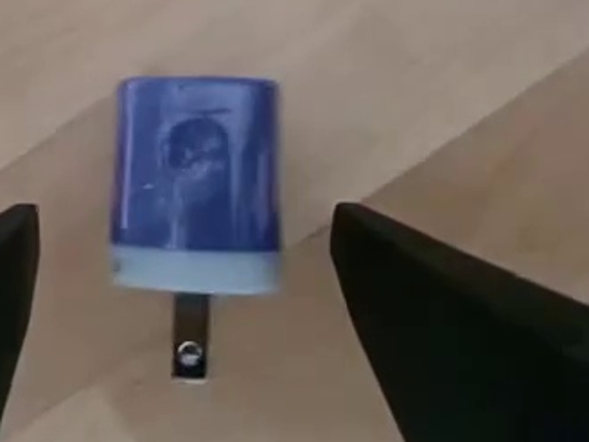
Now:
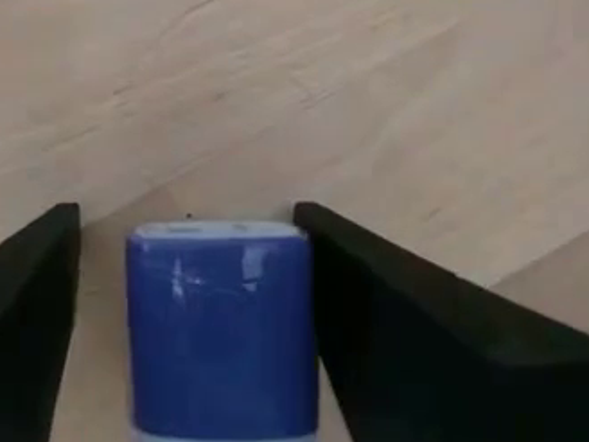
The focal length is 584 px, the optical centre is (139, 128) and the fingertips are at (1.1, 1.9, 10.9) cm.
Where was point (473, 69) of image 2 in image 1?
out of view
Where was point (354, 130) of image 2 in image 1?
out of view
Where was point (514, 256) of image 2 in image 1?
[495, 96]
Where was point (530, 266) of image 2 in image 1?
[511, 104]
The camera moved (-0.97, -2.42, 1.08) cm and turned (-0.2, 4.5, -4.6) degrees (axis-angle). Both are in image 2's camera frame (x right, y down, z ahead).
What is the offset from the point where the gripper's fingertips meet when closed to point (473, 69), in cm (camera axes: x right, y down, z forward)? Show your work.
Same point in image 1: out of view, so can't triangulate
Depth by eye ~ 10.8 cm
Right of the camera = (x - centre x) * depth / focal length = (473 - 139) * 10.8 / 584 = 6.2 cm
Down from the camera = (y - centre y) * depth / focal length = (69 - 128) * 10.8 / 584 = -1.1 cm
Offset = (right, down, depth) - fingertips = (6.2, -1.1, 10.8) - (1.1, 1.9, 10.9) = (5.1, -3.0, -0.1) cm
Between the fingers? no
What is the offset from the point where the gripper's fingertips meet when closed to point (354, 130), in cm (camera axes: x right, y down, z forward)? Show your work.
Same point in image 1: out of view, so can't triangulate
Depth by eye ~ 10.8 cm
Right of the camera = (x - centre x) * depth / focal length = (354 - 139) * 10.8 / 584 = 4.0 cm
Down from the camera = (y - centre y) * depth / focal length = (130 - 128) * 10.8 / 584 = 0.0 cm
Offset = (right, down, depth) - fingertips = (4.0, 0.0, 10.8) - (1.1, 1.9, 10.9) = (2.9, -1.9, -0.1) cm
Between the fingers? maybe
